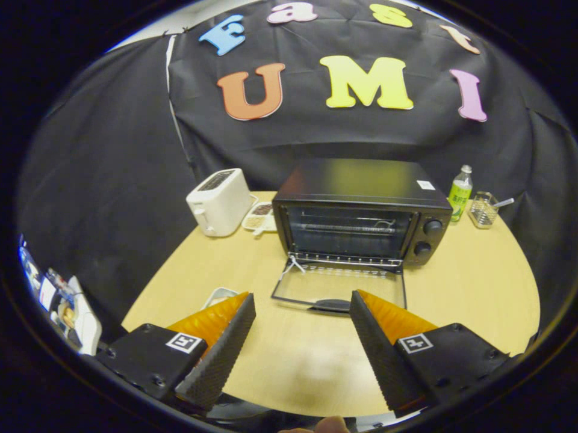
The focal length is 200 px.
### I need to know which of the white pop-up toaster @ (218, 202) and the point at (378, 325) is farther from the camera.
That would be the white pop-up toaster @ (218, 202).

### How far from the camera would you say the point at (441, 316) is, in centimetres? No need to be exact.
24 cm from the camera.

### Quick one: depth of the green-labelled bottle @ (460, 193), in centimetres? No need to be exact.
38 cm.

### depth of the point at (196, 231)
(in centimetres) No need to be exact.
The depth is 64 cm.

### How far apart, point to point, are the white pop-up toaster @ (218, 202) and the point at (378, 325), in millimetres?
That's roughly 515 mm.

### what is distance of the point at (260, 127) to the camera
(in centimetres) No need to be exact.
The point at (260, 127) sits about 74 cm away.

